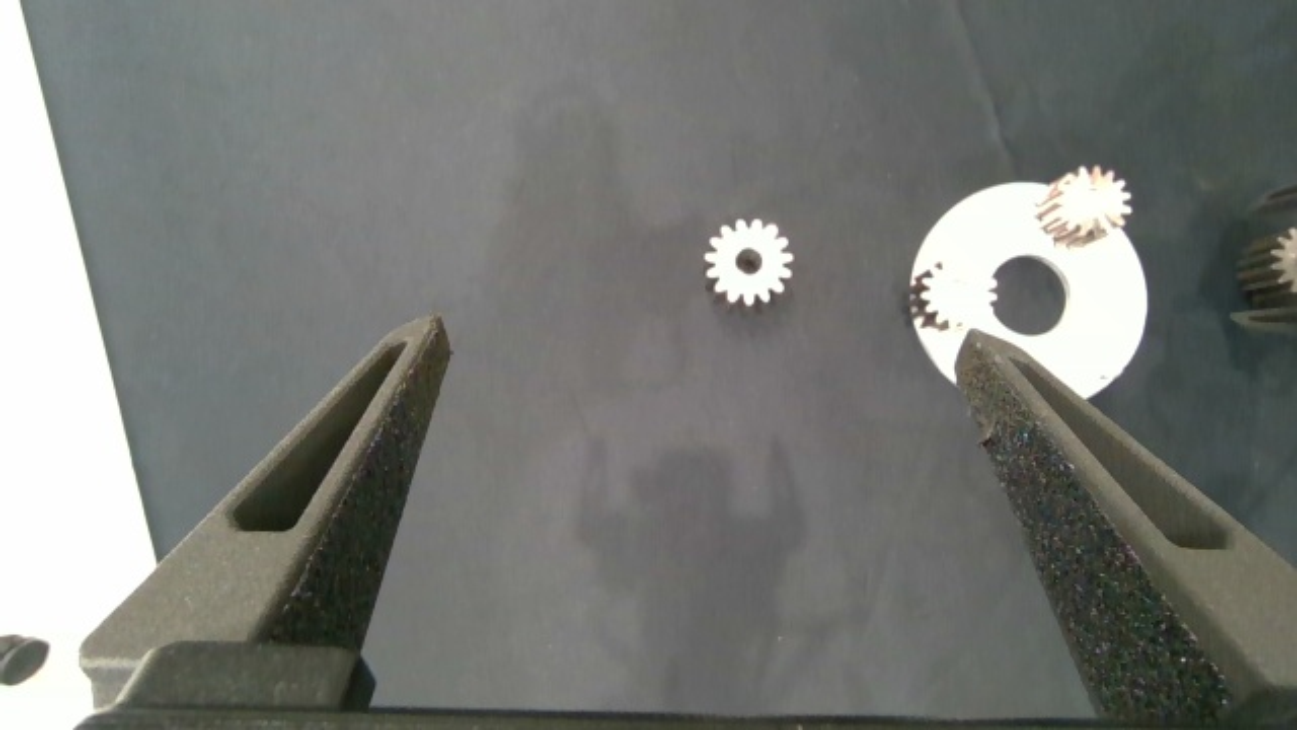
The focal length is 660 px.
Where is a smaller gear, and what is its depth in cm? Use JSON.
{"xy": [750, 260], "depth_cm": 40.0}
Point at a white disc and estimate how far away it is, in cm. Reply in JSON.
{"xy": [987, 234], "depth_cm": 40.6}
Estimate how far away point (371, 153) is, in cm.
41.9
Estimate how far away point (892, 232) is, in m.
0.41
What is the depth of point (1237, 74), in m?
0.42
